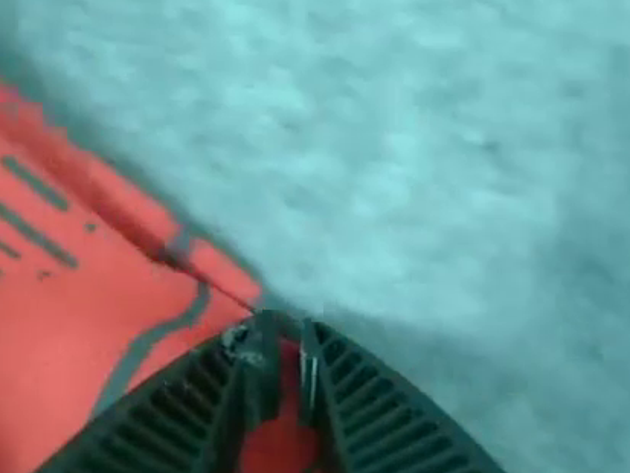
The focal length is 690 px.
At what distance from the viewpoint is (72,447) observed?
9.2 cm

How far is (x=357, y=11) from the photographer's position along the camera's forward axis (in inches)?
4.59

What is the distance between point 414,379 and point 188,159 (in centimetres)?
5.6

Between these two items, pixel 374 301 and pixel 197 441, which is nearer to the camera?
pixel 197 441

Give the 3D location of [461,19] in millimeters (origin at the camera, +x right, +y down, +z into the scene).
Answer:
(25, -38, 119)

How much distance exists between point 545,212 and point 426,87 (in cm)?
3.2

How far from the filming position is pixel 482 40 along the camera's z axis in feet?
0.393

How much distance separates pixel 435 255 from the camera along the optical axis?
0.124 m

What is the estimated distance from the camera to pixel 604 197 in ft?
0.413

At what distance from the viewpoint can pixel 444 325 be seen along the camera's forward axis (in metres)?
0.125

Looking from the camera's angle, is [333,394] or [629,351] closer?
[333,394]

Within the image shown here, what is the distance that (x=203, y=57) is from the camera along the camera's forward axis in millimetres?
115

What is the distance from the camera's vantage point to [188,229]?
118 millimetres

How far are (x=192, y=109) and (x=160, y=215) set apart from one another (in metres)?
0.019

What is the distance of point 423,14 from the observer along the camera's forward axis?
0.118 meters

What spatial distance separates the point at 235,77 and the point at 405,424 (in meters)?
0.062

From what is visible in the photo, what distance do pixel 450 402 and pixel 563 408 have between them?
2.2 centimetres

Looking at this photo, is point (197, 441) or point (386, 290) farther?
point (386, 290)

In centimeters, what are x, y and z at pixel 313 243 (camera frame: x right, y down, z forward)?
(0.0, 0.1, 12.1)

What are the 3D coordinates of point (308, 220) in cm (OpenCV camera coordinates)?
(-0.1, -0.3, 12.0)

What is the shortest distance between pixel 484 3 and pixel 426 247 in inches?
1.73
